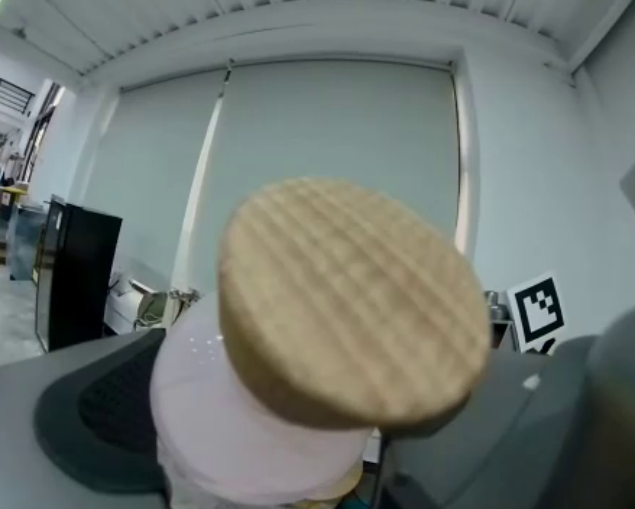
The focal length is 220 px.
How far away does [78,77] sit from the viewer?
1.23 metres

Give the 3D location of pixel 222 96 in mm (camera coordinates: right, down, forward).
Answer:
(-722, -1290, 1363)

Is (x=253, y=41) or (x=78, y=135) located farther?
(x=78, y=135)

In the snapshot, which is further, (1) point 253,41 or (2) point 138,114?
(2) point 138,114

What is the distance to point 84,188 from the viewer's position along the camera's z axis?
153.9 centimetres

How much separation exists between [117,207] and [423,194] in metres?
2.51

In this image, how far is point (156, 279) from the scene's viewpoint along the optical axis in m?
1.44

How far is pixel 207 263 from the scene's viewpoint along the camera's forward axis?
4.561 ft

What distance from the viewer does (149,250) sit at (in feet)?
4.75

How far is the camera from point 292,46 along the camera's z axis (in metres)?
1.19

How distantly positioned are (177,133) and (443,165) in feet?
6.57

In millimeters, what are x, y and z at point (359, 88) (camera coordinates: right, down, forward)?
(338, -1083, 1240)

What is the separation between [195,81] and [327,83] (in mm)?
1234

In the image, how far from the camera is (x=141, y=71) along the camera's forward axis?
1.30 metres

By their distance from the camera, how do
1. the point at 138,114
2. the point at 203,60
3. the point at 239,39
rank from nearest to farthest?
the point at 239,39, the point at 203,60, the point at 138,114

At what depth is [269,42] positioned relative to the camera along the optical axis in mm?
1154

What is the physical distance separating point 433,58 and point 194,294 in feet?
7.78

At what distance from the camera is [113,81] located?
1352 mm

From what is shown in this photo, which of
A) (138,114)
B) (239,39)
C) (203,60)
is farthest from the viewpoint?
(138,114)

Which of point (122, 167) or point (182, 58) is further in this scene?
point (122, 167)

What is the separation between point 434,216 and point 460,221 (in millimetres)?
145

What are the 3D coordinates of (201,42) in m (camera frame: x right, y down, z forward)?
(-0.858, -1.757, 1.115)

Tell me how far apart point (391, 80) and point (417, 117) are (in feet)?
1.09
